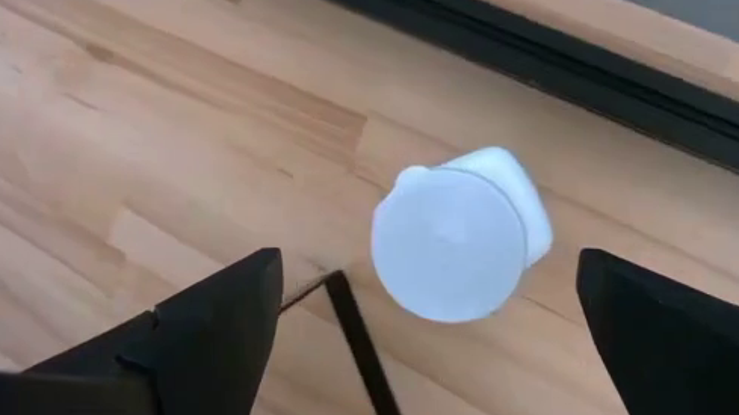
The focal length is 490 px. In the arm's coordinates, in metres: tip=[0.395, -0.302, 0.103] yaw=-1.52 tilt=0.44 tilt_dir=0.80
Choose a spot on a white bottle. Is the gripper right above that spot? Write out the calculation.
White bottle: pixel (461, 224)
Where the gripper would land: (448, 254)
Offset right in the image: about 0.003 m
Offset up in the image: about 0.008 m
Image right, in the arm's axes = (cos(yaw), sin(yaw)) = (cos(-1.52), sin(-1.52)) = (0.051, -0.999)
Image up, in the arm's axes = (-sin(yaw), cos(yaw)) = (0.999, 0.051)
Move = offset right * image right + offset up * image up = 0.003 * (0.051, -0.999) + 0.008 * (0.999, 0.051) = (0.008, -0.003) m
New position = tip + move = (0.395, -0.302) + (0.008, -0.003) = (0.403, -0.305) m
Length of the move = sqrt(0.008^2 + (-0.003)^2) = 0.009 m
Lined up (within 0.02 m)? 0.009 < 0.02, so yes
